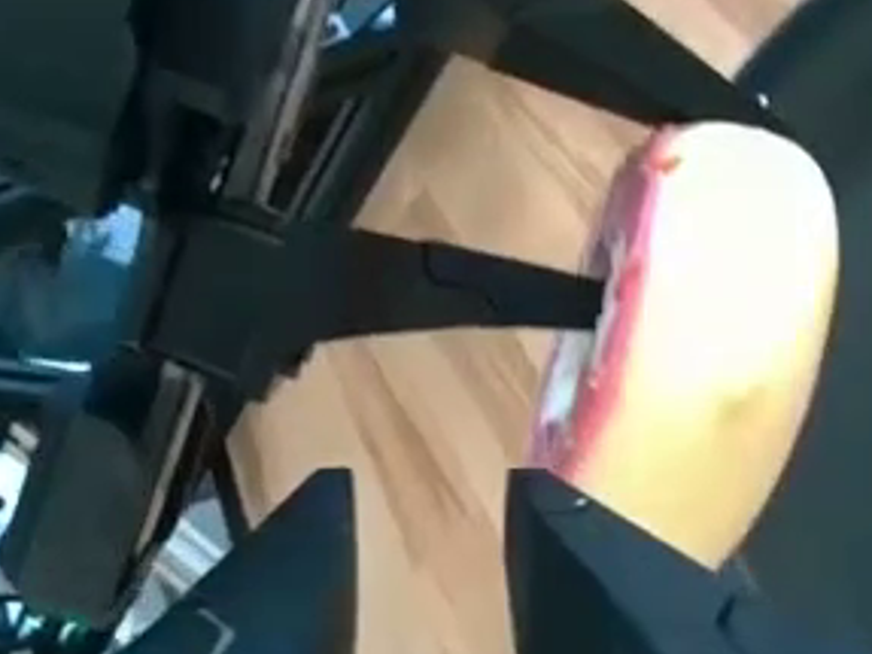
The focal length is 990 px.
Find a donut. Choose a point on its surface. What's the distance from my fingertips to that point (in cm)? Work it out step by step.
Where the fingertips would meet: pixel (447, 527), depth ~ 10.9 cm
Donut: pixel (672, 387), depth ~ 13.3 cm
Ahead = object depth - fingertip depth = 13.3 - 10.9 = 2.4 cm
Right of the fingertips ~ 3.3 cm
Down from the fingertips ~ -1.5 cm
Total distance = sqrt(ahead**2 + right**2 + down**2) = sqrt(2.4**2 + 3.3**2 + (-1.5)**2) = 4.3 cm
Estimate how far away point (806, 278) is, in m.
0.133
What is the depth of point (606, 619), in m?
0.076
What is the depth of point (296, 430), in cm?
45.0
